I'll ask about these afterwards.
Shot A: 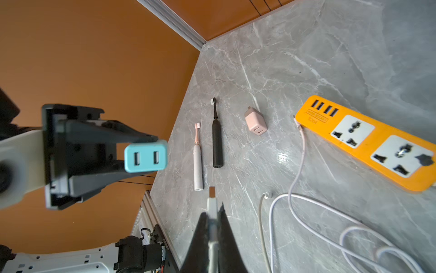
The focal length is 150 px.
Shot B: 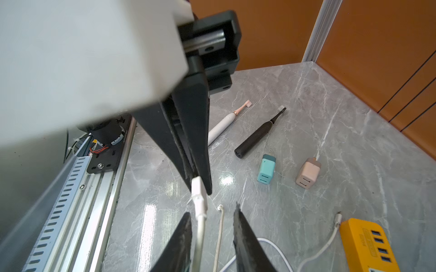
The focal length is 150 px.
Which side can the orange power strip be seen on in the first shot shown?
right
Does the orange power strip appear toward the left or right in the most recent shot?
right
